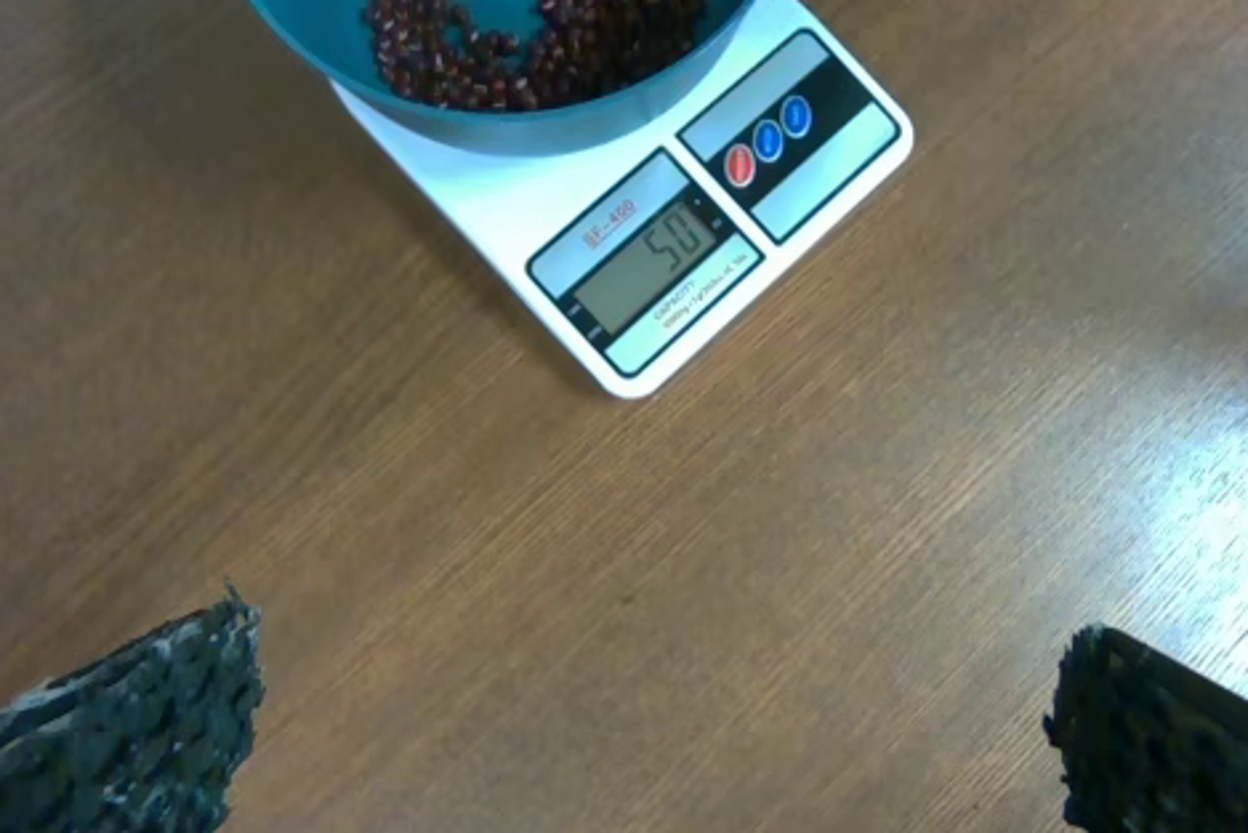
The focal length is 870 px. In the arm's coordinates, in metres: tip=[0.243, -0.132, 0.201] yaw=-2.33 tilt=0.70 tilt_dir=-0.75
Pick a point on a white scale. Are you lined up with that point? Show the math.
White scale: pixel (645, 230)
Where the gripper would land if lowered vertically: (673, 605)
Gap right in the picture ≈ -0.011 m
Gap up in the picture ≈ 0.130 m
Picture right, in the arm's axes = (cos(yaw), sin(yaw)) = (cos(-2.33), sin(-2.33)) = (-0.688, -0.725)
Picture up, in the arm's axes = (-sin(yaw), cos(yaw)) = (0.725, -0.688)
Move = gap right × picture right + gap up × picture up = -0.011 × (-0.688, -0.725) + 0.130 × (0.725, -0.688) = (0.102, -0.081) m
Target = tip + move = (0.243, -0.132) + (0.102, -0.081) = (0.345, -0.213) m
Length of the move = √(0.102² + (-0.081)²) = 0.130 m
Lined up (within 0.02 m)? 0.130 ≥ 0.02, so no
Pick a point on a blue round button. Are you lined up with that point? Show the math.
Blue round button: pixel (796, 110)
Where the gripper would land if lowered vertically: (673, 605)
Gap right in the picture ≈ 0.046 m
Gap up in the picture ≈ 0.178 m
Picture right, in the arm's axes = (cos(yaw), sin(yaw)) = (cos(-2.33), sin(-2.33)) = (-0.688, -0.725)
Picture up, in the arm's axes = (-sin(yaw), cos(yaw)) = (0.725, -0.688)
Move = gap right × picture right + gap up × picture up = 0.046 × (-0.688, -0.725) + 0.178 × (0.725, -0.688) = (0.097, -0.156) m
Target = tip + move = (0.243, -0.132) + (0.097, -0.156) = (0.340, -0.288) m
Length of the move = √(0.097² + (-0.156)²) = 0.184 m
Lined up (within 0.02 m)? 0.184 ≥ 0.02, so no
